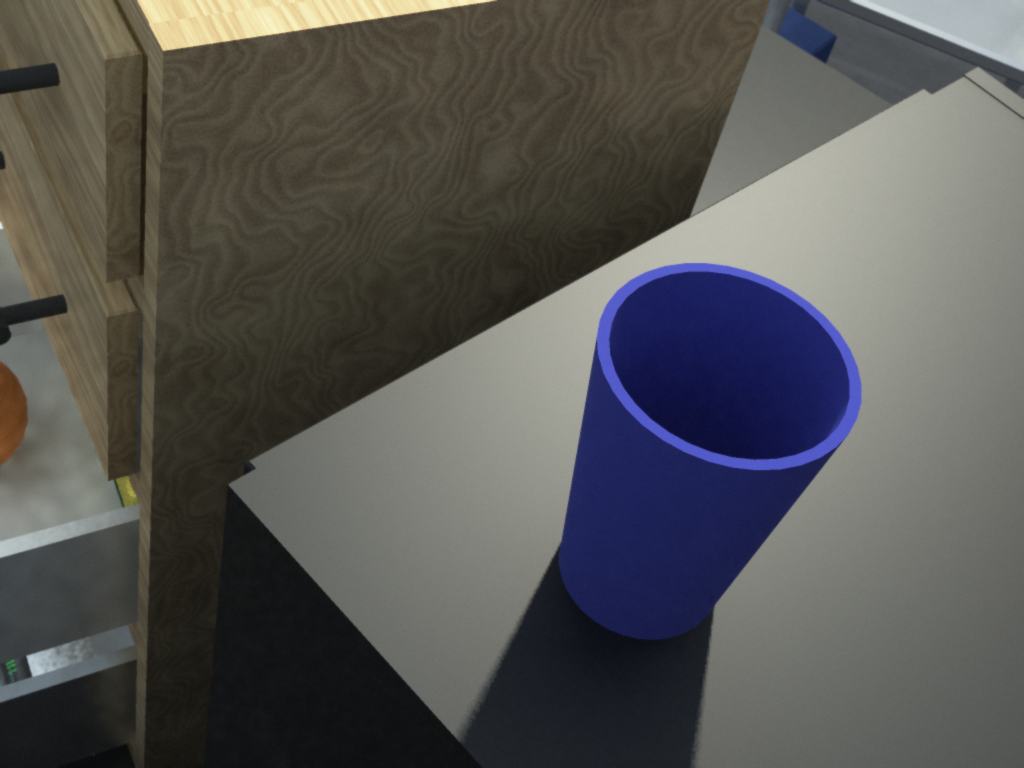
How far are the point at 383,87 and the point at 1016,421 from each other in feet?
0.777

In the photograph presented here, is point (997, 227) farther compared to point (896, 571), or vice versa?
point (997, 227)

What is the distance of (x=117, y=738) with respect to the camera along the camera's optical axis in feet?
2.733

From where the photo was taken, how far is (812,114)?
134.0cm

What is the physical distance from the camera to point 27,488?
2.587ft

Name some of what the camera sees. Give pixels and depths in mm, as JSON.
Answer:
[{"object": "cup", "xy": [715, 395], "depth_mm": 427}]

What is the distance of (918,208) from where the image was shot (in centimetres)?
57.8

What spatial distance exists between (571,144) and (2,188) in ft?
0.913

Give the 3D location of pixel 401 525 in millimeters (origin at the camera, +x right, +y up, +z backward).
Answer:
(-31, -40, -443)

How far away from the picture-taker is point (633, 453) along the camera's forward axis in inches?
14.64

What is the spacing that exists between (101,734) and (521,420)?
17.42 inches

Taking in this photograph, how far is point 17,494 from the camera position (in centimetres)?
78.5

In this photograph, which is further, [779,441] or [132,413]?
[132,413]

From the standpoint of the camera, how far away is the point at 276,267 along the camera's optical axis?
22.60 inches

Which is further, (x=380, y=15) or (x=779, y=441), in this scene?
(x=380, y=15)

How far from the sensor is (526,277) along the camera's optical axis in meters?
0.651

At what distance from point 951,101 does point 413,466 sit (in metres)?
0.297

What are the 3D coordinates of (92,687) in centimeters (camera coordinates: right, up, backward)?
(-20.8, -15.0, -78.2)
